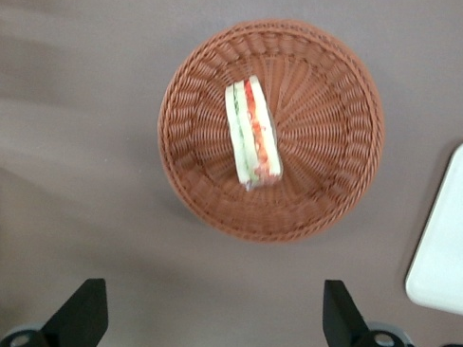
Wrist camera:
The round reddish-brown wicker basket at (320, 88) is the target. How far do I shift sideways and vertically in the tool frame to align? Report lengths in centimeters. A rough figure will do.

12 right, 10 up

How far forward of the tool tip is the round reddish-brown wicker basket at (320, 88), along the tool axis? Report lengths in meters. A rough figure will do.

0.36

